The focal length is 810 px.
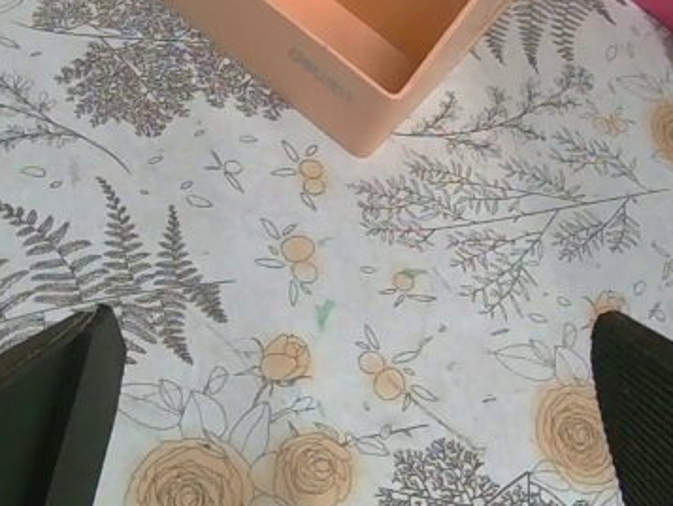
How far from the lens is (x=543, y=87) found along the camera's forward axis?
0.382 m

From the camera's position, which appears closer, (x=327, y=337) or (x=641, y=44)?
(x=327, y=337)

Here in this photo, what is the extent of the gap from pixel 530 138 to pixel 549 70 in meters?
0.045

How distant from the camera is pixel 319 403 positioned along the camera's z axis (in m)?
0.285

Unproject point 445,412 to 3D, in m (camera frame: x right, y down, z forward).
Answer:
(0.040, 0.058, 0.296)

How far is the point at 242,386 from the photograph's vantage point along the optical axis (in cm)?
28.0

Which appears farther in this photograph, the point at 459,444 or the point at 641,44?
the point at 641,44

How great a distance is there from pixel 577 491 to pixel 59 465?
0.224 m

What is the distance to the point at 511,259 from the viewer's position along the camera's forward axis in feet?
1.092

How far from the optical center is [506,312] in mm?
321

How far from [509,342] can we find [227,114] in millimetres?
144

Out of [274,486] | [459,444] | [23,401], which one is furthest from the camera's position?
[459,444]

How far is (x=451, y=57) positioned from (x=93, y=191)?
0.157 meters

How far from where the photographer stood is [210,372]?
10.99 inches

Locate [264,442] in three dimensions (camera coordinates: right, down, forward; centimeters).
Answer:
(-2.3, 6.3, 27.4)

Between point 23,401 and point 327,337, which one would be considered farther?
point 327,337

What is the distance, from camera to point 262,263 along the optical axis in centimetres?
30.3

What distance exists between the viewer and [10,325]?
269 mm

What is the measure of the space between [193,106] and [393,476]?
16.2 centimetres

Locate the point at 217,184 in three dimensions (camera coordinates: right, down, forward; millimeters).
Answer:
(-45, -27, 312)

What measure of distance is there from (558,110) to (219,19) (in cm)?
16.3

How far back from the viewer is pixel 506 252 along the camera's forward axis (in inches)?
13.15

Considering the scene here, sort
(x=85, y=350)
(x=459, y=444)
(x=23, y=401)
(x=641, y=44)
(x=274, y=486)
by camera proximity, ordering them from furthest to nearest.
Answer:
(x=641, y=44), (x=459, y=444), (x=274, y=486), (x=85, y=350), (x=23, y=401)
